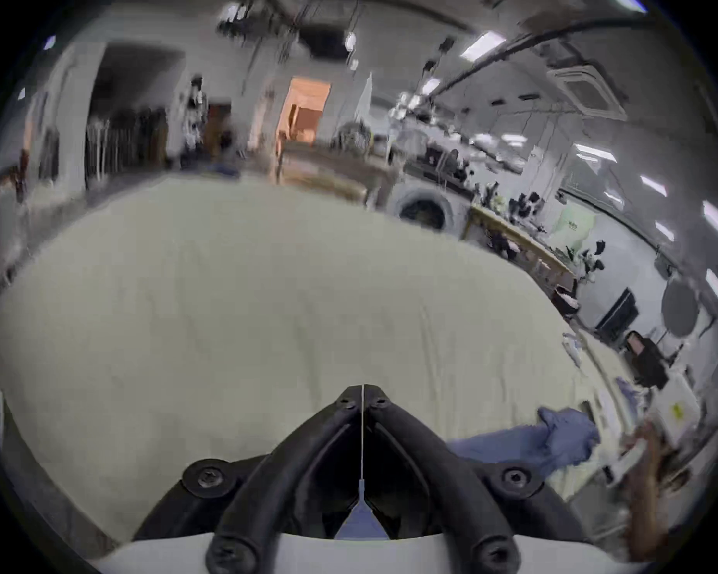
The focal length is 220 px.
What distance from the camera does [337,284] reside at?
42.0 cm

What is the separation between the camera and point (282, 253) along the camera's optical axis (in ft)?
1.415

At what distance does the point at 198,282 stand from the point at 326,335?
22.3cm

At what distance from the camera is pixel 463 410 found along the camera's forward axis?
0.294m

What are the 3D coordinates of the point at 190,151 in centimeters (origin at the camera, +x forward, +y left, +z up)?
(218.5, 244.7, 199.3)

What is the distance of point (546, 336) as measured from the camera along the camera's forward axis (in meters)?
0.603

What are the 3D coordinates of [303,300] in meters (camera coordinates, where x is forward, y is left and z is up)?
(0.354, 0.091, -0.022)

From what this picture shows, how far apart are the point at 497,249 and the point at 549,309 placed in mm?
3636

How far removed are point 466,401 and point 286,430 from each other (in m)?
0.286

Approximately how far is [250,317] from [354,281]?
0.224 meters

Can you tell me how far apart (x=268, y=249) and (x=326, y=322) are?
0.208 metres

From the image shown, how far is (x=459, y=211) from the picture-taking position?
146.7 centimetres

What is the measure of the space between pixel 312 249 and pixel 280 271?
119 mm

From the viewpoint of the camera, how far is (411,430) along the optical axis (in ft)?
0.250

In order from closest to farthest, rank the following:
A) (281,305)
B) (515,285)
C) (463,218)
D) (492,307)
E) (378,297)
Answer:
1. (281,305)
2. (378,297)
3. (492,307)
4. (515,285)
5. (463,218)

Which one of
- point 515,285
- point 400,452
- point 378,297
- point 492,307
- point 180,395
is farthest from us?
point 515,285

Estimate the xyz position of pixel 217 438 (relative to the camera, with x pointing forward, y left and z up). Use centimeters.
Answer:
(16.0, 14.5, -15.6)

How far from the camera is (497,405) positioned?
32.0cm

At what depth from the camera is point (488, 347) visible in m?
0.438

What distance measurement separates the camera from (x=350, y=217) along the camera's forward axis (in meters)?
0.744

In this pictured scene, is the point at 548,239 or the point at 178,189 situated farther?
the point at 548,239

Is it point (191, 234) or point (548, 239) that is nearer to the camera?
point (191, 234)

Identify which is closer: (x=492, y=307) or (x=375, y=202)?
(x=492, y=307)
